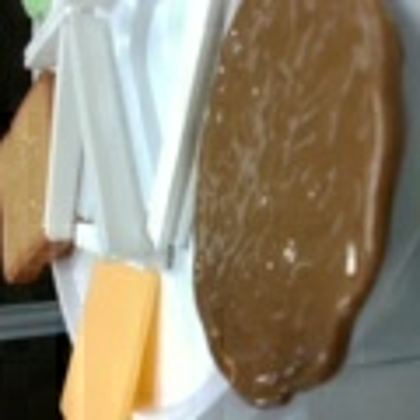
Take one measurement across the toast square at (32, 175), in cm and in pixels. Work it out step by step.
Physical span: about 8.8 cm
Endpoints: (28, 93), (37, 275)
Apparent span = sqrt((37 - 28)^2 + (275 - 93)^2) = 182 px
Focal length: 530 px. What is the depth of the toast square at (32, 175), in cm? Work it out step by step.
Distance from the camera = focal length * physical span / apparent span = 530 * 8.8 / 182 = 25.6 cm
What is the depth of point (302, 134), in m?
0.072
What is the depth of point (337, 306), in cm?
6.0
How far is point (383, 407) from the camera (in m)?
0.196
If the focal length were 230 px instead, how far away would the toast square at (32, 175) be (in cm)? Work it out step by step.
Distance from the camera = focal length * physical span / apparent span = 230 * 8.8 / 182 = 11.1 cm
